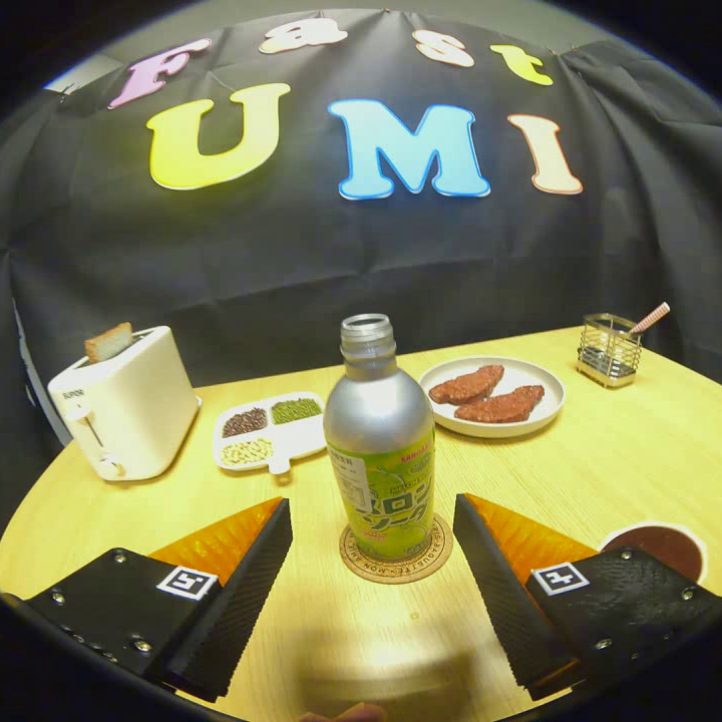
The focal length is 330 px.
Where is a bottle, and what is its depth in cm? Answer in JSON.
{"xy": [379, 419], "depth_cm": 14.3}
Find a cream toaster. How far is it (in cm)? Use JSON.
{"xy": [125, 399], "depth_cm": 26.4}
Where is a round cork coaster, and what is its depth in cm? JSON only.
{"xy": [406, 570], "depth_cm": 19.6}
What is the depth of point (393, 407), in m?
0.146
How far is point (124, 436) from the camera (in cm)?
26.7
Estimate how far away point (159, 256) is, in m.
0.495
